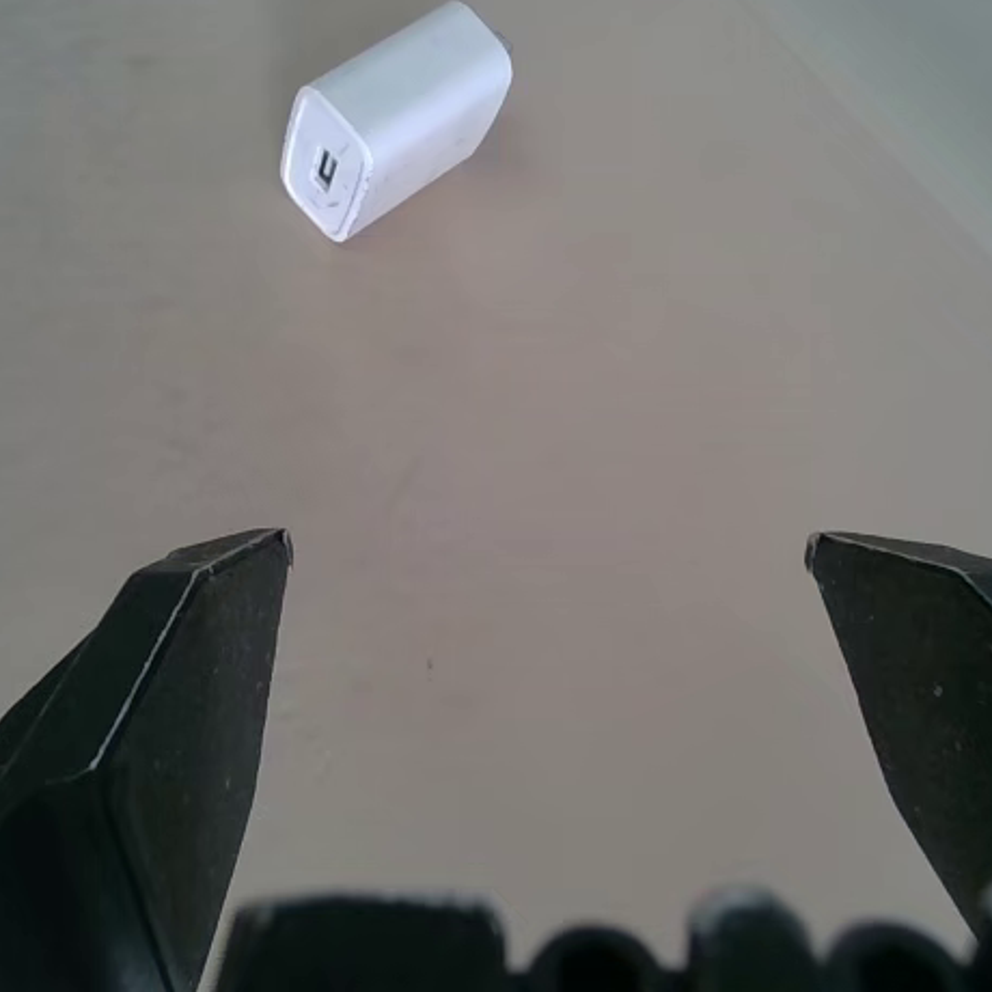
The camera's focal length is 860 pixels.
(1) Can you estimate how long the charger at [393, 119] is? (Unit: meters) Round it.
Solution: Maybe 0.06m.
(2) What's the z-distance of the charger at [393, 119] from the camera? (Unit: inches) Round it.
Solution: The camera is 7in from the charger at [393, 119].
